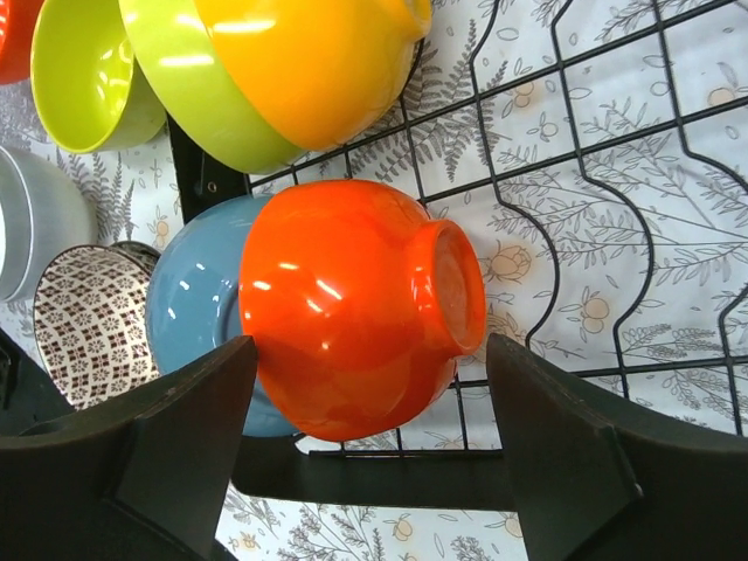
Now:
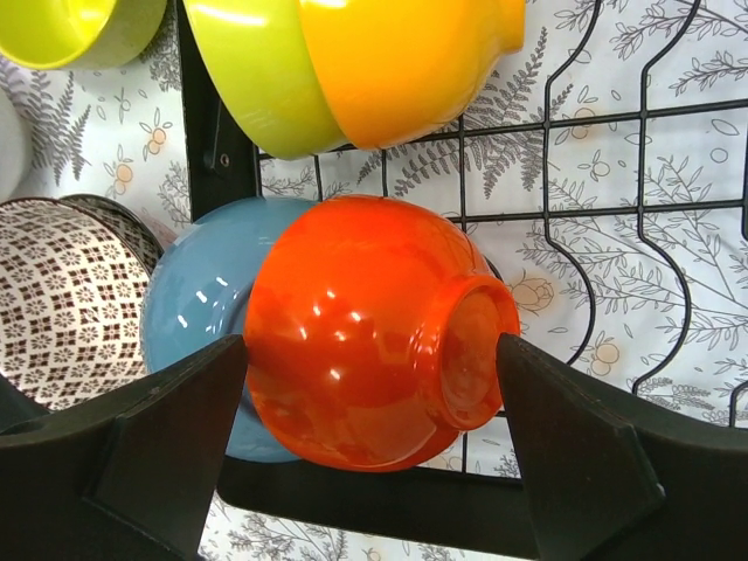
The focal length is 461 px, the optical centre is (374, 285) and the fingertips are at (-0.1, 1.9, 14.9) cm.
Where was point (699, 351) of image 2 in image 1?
[691, 288]
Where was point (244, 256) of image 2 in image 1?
[226, 248]
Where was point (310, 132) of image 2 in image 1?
[264, 146]
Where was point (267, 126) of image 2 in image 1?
[227, 148]
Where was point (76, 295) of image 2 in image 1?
[128, 333]
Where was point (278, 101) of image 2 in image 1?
[227, 122]
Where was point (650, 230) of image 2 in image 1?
[609, 176]
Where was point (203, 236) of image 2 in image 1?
[188, 237]
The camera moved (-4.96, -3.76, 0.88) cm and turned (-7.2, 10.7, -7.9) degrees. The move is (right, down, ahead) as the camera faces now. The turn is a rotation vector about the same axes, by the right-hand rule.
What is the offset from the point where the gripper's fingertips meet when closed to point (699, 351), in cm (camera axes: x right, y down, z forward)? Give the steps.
In image 1: (691, 288)
Lens distortion: small
With the camera's turn undone = (691, 288) rotated by (7.2, -10.7, 7.9) degrees = (579, 266)
Parallax in x = 579 − 699 = -120 px
Pixels from centre = 579 − 374 = 205 px
Depth = (focal length × move right − pixels from centre × move ahead) / parallax = (461 × (-4.96) − 205 × 0.88) / (-120) = (-2286.56 − 180.4) / (-120) = -2466.96 / (-120) = 20.6 cm
Right of the camera ≈ 14.7 cm
Down from the camera ≈ 3.0 cm
Offset = (right, down, depth) − fingertips = (14.7, 3.0, 20.6) − (-0.1, 1.9, 14.9) = (14.8, 1.1, 5.7) cm
Between the fingers? no
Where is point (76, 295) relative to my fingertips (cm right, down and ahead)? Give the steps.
In image 1: (128, 333)
Lens distortion: small
With the camera's turn undone = (128, 333) rotated by (7.2, -10.7, 7.9) degrees = (3, 232)
Parallax in x = 3 − 76 = -73 px
Pixels from centre = 3 − 374 = -371 px
Depth = (focal length × move right − pixels from centre × move ahead) / parallax = (461 × (-4.96) − (-371) × 0.88) / (-73) = (-2286.56 − (-326.48)) / (-73) = -1960.08 / (-73) = 26.9 cm
Right of the camera ≈ -17.7 cm
Down from the camera ≈ 0.6 cm
Offset = (right, down, depth) − fingertips = (-17.7, 0.6, 26.9) − (-0.1, 1.9, 14.9) = (-17.6, -1.3, 12.0) cm
Between the fingers? no
